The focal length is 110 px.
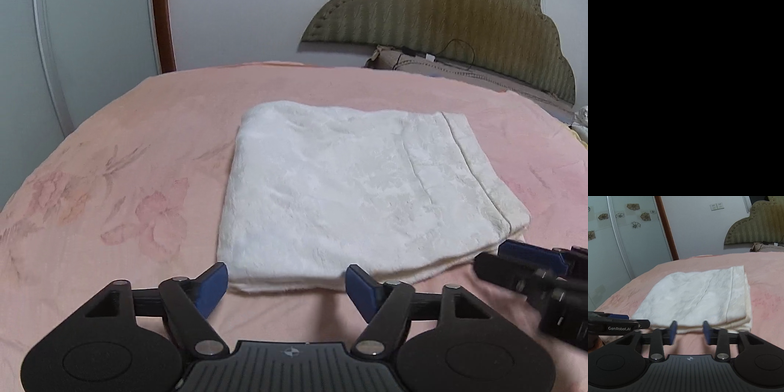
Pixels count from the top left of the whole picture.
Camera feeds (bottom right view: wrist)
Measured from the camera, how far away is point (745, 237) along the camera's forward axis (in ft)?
3.50

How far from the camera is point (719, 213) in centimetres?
106.6

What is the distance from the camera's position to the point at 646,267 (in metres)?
1.22

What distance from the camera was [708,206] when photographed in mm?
1065

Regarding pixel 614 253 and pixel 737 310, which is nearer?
pixel 737 310

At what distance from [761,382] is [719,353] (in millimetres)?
33

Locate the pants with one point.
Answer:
(699, 298)

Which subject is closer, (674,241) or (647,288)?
(647,288)

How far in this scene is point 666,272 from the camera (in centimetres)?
58.9

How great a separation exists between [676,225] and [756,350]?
1.70 meters

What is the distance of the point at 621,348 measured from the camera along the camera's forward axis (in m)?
0.06

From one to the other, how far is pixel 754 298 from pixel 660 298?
228mm

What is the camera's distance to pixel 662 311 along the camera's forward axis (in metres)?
0.24

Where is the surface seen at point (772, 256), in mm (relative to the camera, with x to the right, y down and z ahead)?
(430, -195, 427)

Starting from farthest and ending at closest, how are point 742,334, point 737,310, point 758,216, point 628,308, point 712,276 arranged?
1. point 758,216
2. point 628,308
3. point 712,276
4. point 737,310
5. point 742,334

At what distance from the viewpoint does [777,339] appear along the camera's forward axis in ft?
0.41

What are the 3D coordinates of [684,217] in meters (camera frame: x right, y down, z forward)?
(-0.028, -1.042, 1.281)

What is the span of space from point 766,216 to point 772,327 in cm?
133.7
